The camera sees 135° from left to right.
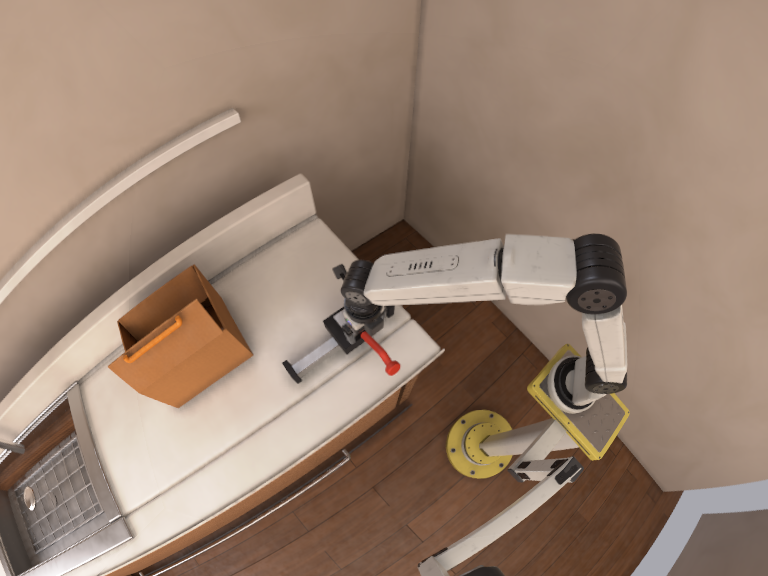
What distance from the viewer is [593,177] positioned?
0.928m

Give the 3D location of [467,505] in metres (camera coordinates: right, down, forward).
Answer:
(0.416, 1.083, 1.334)

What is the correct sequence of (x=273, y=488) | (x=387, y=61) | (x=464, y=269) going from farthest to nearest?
(x=387, y=61), (x=273, y=488), (x=464, y=269)

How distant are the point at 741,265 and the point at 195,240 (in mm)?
1652

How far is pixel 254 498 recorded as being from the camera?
98.4 cm

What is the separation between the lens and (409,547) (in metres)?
1.228

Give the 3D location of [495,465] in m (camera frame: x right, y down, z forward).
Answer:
(0.557, 0.887, 1.395)

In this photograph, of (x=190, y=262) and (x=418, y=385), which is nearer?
(x=190, y=262)

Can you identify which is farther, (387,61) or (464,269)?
(387,61)

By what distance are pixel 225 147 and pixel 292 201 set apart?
39.0cm

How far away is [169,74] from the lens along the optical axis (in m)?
0.664

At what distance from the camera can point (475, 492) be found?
1.367 m

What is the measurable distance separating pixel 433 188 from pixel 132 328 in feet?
5.150

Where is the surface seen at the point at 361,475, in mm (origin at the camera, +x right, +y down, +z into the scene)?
(-111, 922, 1417)

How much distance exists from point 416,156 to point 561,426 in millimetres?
1509

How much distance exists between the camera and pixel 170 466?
62.9 cm

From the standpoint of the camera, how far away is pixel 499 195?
4.504 ft

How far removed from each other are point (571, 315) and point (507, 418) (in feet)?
2.093

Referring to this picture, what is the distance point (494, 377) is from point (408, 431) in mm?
555

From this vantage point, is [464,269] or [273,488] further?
[273,488]

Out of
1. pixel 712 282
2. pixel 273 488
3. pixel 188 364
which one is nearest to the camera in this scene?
pixel 188 364

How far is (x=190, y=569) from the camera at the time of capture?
3.479ft

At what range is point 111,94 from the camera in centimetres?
57.2
